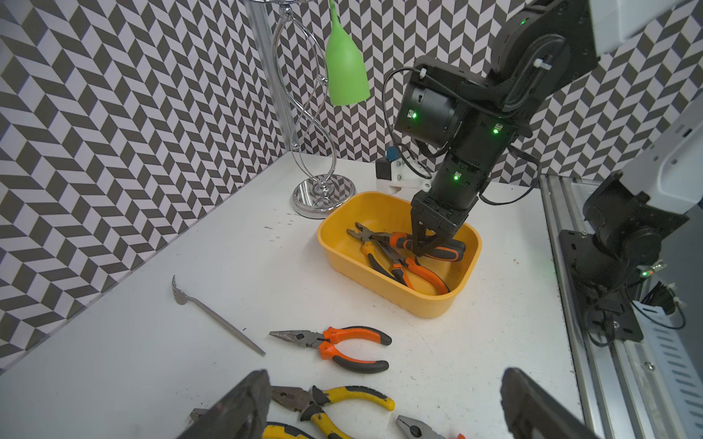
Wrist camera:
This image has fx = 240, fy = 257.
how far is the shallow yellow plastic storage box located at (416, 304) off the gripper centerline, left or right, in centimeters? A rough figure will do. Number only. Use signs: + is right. +6
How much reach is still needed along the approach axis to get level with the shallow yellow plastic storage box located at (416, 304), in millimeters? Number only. 196
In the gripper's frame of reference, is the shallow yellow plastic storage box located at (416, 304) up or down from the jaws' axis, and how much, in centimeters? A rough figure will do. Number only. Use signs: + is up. -14
